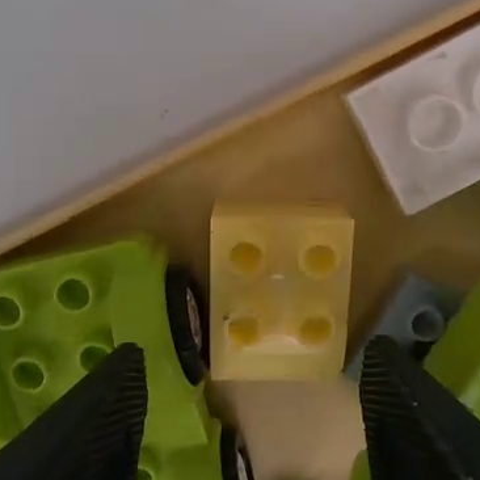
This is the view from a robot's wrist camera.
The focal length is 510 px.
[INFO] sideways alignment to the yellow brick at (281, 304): right by 0.6 centimetres
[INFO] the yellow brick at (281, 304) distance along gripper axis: 2.6 centimetres
